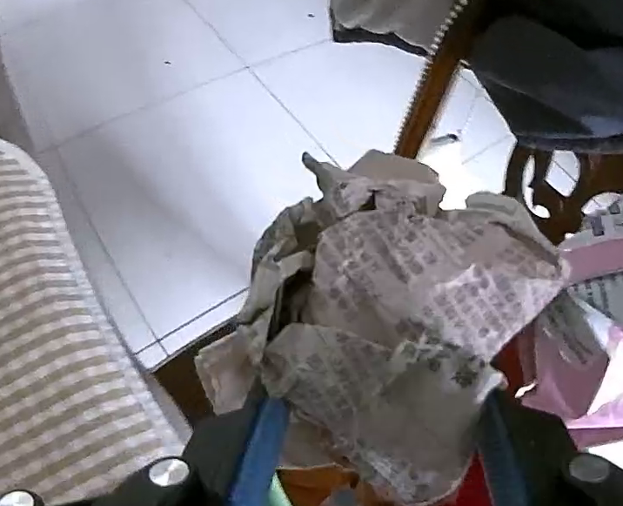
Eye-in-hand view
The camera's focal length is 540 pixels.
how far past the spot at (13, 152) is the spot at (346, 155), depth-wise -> Approx. 105 centimeters.
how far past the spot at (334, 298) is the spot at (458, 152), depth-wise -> Approx. 56 centimeters.
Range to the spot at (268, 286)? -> Approx. 11 centimeters.
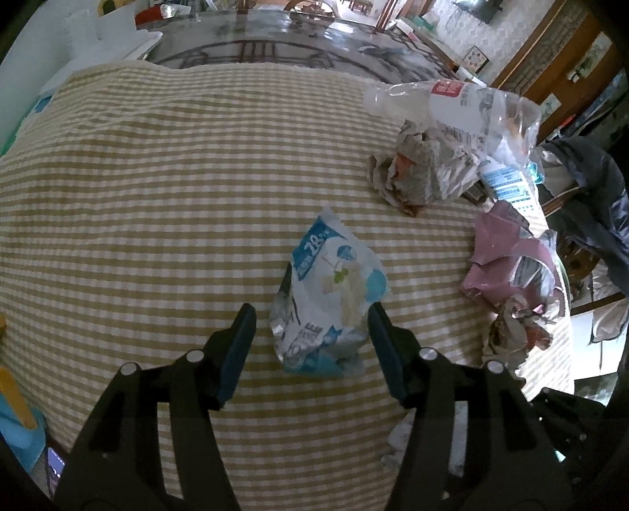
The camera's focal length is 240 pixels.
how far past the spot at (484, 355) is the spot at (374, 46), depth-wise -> Approx. 19 centimeters.
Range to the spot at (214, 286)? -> Approx. 14 centimeters.
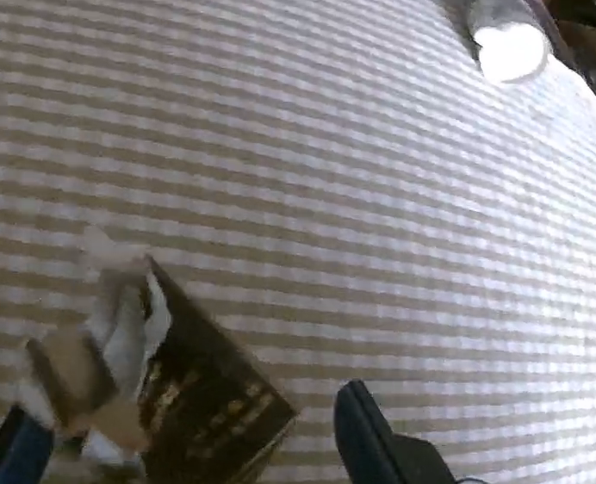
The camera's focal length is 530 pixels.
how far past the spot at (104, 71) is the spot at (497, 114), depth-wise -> Approx. 13 centimeters.
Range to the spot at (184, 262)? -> Approx. 18 centimeters.
